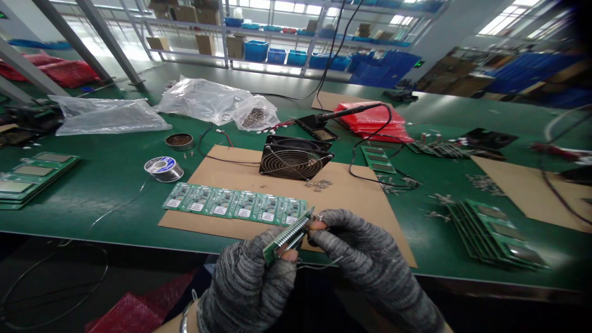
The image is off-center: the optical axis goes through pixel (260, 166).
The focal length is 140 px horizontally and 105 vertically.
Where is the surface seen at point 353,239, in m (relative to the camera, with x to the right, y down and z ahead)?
(0.093, 0.098, 0.144)

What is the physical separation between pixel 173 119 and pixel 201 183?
404mm

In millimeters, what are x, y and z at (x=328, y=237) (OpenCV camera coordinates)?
(68, 96, 145)

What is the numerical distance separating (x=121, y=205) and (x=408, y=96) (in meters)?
1.334

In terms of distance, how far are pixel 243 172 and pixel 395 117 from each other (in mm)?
579

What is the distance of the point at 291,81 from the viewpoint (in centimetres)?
452.4

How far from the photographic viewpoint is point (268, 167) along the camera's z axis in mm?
301

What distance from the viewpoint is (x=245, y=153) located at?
387 mm

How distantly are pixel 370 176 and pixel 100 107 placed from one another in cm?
81.2

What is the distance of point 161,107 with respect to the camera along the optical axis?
1.585ft

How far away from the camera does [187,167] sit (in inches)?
13.63

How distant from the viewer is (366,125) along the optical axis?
18.59 inches

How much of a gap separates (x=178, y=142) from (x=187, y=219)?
0.267 metres

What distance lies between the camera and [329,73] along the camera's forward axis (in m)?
4.248

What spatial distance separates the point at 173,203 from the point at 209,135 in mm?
277

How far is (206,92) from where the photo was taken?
400 mm

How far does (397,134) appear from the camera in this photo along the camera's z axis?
0.476m

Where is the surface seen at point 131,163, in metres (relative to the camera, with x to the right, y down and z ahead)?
(-0.314, -0.008, 0.345)
